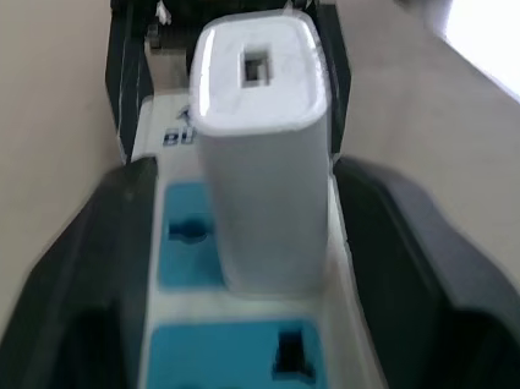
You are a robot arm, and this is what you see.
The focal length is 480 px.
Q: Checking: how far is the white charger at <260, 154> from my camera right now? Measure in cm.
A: 8.4
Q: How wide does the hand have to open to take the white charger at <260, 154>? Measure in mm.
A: 24
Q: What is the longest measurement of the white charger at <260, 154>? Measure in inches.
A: 2.5
